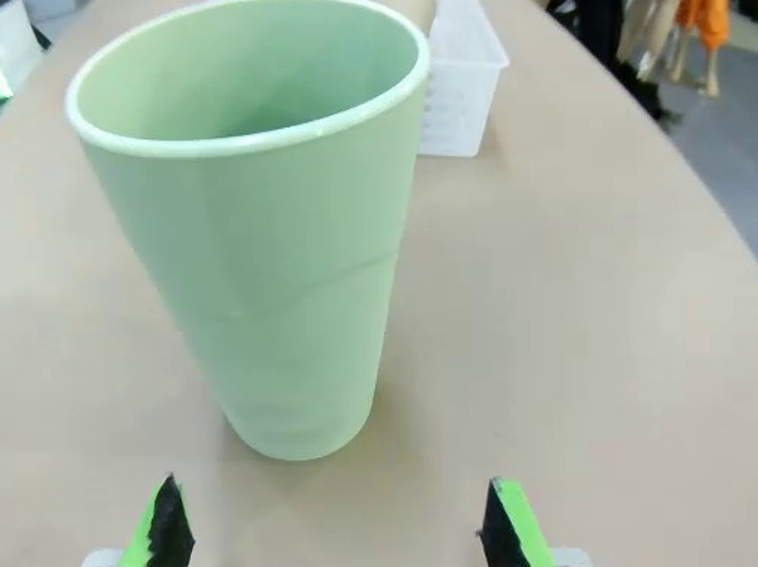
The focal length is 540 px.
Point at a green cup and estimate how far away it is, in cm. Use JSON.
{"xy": [273, 224], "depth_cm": 10.7}
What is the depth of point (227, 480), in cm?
21.9
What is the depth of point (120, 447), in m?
0.229
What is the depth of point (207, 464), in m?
0.224
